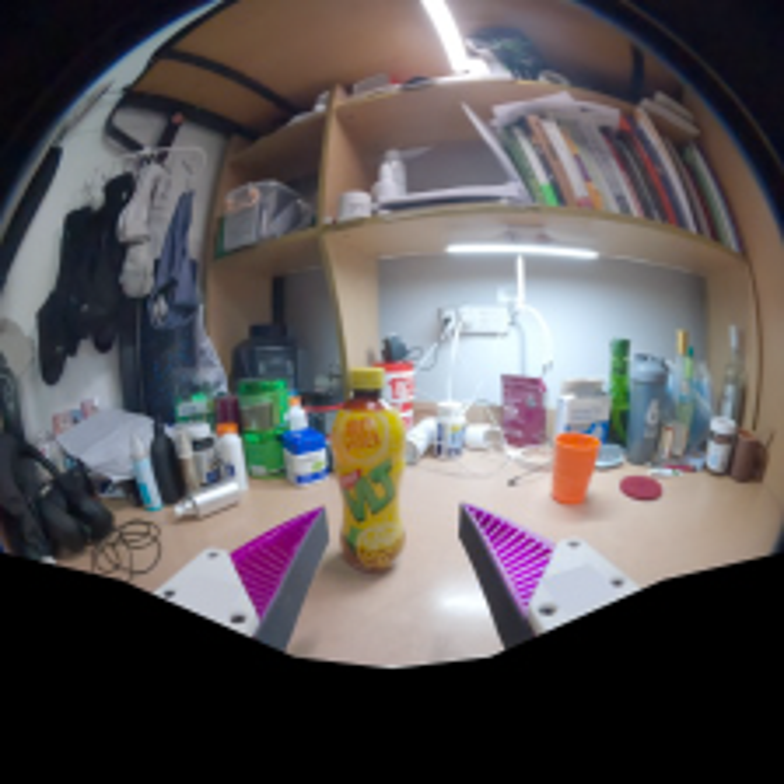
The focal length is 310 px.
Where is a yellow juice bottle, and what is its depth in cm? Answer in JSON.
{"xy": [369, 484], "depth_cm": 25.5}
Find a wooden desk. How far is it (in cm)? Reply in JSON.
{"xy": [404, 603], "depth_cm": 23.2}
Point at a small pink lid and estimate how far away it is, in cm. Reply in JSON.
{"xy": [642, 488], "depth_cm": 36.1}
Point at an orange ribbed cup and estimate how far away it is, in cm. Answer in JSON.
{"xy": [579, 467], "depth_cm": 36.5}
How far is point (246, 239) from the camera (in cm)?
57.8
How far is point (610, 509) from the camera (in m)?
0.340
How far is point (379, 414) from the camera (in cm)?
25.6
